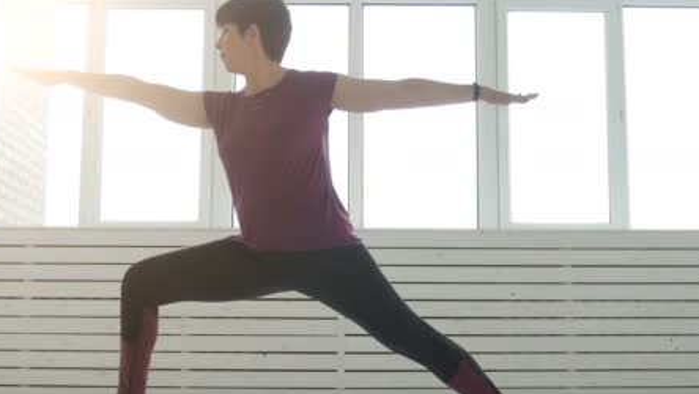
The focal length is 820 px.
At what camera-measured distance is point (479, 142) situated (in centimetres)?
450

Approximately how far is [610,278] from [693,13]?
1732mm

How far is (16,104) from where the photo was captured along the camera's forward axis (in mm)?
4692

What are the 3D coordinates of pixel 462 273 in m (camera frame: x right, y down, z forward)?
(0.56, 0.38, 4.07)

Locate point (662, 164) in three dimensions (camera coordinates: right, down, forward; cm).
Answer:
(176, -18, 459)

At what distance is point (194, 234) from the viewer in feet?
13.4

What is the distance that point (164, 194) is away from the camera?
4.51 meters

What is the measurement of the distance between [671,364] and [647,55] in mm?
1764

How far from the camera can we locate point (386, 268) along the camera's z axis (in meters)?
4.06

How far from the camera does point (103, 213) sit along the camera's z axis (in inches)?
177

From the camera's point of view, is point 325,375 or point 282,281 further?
point 325,375

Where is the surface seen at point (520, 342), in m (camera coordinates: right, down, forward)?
(0.84, 0.72, 4.01)

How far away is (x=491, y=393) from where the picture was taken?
2.09 metres

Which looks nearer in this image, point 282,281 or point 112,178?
point 282,281

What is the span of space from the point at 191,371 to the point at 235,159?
2.16 m

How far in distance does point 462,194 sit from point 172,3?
1.93m

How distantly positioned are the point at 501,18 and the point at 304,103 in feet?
8.99

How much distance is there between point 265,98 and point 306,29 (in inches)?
104

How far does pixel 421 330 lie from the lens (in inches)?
79.2

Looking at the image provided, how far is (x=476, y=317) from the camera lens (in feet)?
13.2
